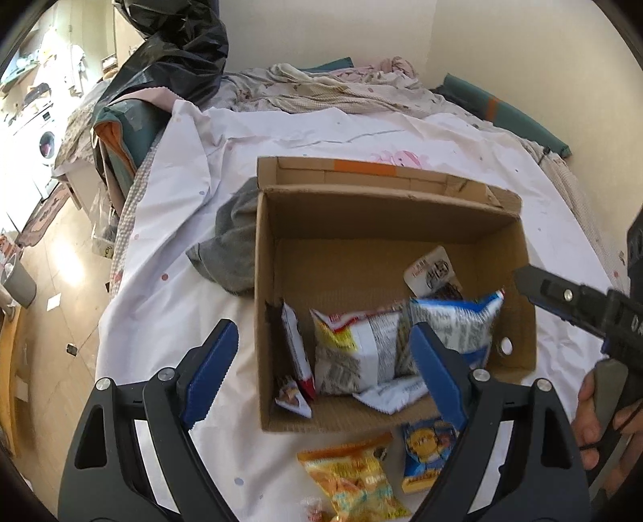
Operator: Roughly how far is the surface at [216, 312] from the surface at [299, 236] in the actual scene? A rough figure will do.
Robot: Somewhere around 14 centimeters.
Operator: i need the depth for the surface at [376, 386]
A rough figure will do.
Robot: Roughly 20 centimeters from the viewpoint.
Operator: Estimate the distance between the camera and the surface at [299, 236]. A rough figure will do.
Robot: It's about 27 centimeters away.
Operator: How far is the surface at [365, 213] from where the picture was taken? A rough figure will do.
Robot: Close to 23 centimeters.
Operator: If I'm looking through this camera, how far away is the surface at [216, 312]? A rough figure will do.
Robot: Close to 27 centimeters.
